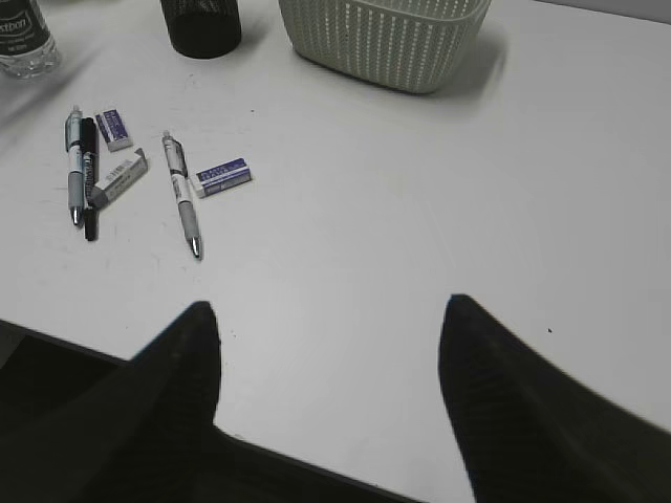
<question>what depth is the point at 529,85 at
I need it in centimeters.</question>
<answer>52</answer>
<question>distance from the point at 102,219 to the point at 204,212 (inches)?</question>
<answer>3</answer>
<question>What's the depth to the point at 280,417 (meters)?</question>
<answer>0.32</answer>
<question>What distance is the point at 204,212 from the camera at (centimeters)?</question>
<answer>42</answer>
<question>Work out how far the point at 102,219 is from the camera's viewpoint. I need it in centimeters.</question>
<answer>41</answer>
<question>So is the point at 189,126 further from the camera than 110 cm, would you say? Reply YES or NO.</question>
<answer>NO</answer>
